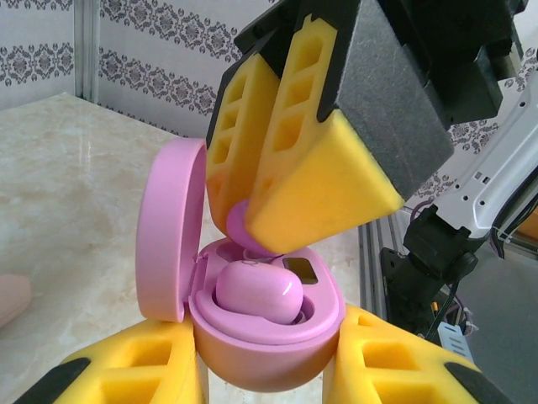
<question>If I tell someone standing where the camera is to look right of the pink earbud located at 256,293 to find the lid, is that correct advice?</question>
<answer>no</answer>
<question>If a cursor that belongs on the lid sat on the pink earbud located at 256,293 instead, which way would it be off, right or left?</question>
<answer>right</answer>
